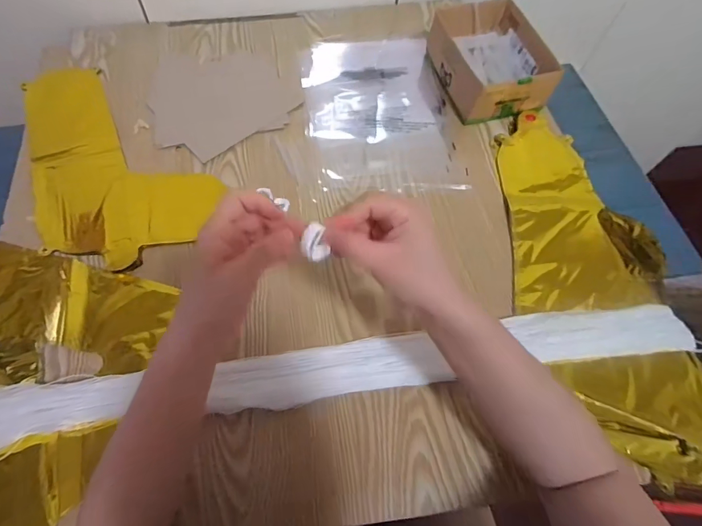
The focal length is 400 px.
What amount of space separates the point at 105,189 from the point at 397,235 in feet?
1.48

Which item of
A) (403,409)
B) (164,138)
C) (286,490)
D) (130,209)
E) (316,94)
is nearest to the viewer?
(286,490)

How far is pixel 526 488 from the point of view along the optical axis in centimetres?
41.1

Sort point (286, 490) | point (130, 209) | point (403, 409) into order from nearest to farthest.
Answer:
1. point (286, 490)
2. point (403, 409)
3. point (130, 209)

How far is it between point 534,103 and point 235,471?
643 millimetres

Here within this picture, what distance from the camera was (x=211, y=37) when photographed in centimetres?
69.5

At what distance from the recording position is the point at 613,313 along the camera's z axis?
493mm

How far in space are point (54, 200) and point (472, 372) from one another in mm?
558

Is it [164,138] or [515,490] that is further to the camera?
[164,138]

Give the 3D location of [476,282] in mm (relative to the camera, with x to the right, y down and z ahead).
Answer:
(151, 24, 518)

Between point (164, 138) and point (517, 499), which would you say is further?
point (164, 138)

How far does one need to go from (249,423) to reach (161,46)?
651 mm

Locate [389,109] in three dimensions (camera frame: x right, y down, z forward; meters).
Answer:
(0.056, -0.237, 0.633)

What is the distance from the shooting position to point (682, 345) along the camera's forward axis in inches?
19.57

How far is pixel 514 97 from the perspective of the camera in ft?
1.98

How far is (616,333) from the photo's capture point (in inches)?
19.11

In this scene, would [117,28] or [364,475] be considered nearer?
[364,475]

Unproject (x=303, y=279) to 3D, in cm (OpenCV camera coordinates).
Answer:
(-6.0, 2.0, 49.2)

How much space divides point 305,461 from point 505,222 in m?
0.39

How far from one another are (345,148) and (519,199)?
9.85 inches

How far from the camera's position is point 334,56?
671mm

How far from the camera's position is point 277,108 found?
2.070ft

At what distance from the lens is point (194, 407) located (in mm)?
308
